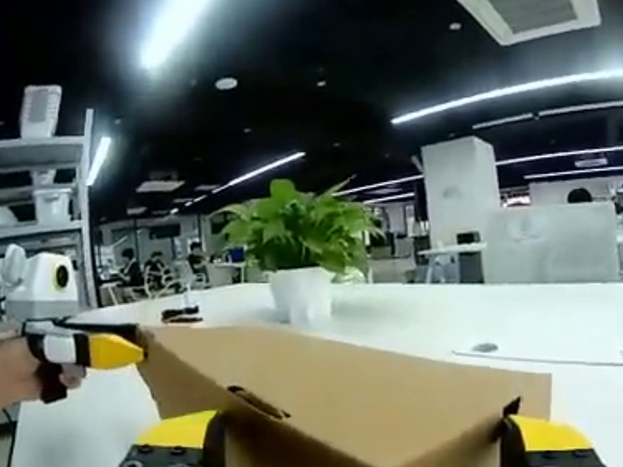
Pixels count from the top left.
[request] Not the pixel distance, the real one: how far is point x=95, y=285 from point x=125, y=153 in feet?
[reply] 10.2
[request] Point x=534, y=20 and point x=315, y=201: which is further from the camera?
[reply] point x=534, y=20
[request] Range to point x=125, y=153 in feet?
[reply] 14.3
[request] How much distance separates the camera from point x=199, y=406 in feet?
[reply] 0.5
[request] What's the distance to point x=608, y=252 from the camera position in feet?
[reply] 2.5
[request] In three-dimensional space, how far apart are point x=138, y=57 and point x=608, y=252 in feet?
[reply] 10.9
